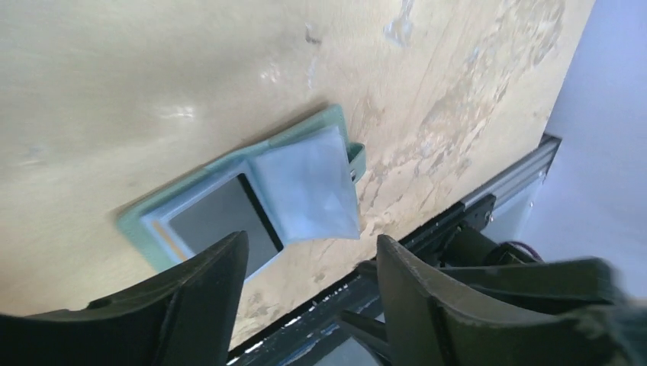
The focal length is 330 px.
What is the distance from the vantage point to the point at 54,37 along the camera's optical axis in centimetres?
13.4

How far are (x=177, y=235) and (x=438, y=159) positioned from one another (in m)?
0.28

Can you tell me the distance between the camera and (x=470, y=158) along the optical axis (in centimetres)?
41.8

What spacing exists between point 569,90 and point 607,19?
10.7cm

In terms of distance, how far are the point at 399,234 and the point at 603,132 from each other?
0.40 meters

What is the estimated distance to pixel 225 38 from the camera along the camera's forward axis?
6.85 inches

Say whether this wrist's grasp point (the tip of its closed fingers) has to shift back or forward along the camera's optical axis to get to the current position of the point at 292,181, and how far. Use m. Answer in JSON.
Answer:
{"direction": "forward", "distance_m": 0.089}

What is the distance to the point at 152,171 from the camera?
0.18 m

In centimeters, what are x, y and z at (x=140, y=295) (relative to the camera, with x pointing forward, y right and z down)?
(7.6, -4.4, 2.6)

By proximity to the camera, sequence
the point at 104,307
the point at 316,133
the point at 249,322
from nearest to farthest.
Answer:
the point at 104,307 < the point at 316,133 < the point at 249,322

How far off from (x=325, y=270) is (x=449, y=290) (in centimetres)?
26.9

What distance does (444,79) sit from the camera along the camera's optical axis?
0.30 meters

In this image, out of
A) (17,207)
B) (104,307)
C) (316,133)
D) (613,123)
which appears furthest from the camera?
(613,123)

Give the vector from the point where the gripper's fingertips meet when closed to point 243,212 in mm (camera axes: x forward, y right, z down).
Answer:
(74, -50, -6)

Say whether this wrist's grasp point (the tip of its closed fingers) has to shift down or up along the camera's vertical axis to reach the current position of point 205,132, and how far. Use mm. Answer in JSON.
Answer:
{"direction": "up", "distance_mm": 56}

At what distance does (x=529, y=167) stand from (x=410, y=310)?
57.0 cm

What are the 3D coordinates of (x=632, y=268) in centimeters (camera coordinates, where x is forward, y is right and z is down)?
(55.4, 51.8, 14.0)

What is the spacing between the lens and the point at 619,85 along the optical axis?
1.560ft

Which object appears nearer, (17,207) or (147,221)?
(17,207)

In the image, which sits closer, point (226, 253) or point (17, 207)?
point (226, 253)

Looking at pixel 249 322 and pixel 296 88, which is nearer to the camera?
pixel 296 88

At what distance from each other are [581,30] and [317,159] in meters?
0.45

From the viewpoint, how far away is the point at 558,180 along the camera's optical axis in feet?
1.97

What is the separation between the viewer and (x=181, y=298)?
80 mm

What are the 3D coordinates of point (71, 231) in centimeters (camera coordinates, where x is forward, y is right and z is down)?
(17.4, -13.8, 2.4)

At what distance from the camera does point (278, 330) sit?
0.34m

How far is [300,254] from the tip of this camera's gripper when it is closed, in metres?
0.16
